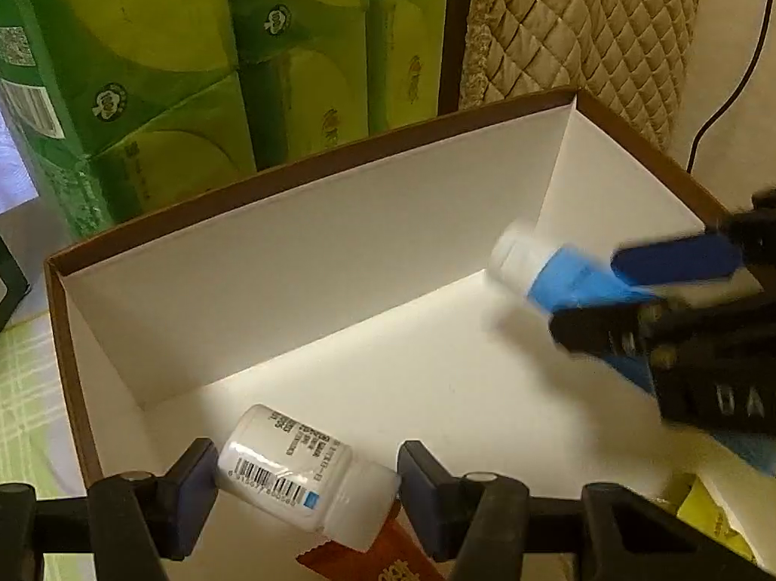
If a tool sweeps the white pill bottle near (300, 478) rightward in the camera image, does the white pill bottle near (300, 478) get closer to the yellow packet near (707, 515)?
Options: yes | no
yes
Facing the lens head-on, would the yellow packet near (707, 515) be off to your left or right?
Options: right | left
left
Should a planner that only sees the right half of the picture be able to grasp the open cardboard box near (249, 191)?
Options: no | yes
no
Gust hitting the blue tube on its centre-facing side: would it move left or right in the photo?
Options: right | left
right
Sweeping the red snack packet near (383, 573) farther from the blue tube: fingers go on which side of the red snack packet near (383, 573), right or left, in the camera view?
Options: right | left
right
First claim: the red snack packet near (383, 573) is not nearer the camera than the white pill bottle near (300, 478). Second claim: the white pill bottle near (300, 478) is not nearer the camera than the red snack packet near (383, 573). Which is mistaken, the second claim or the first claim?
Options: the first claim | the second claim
the second claim
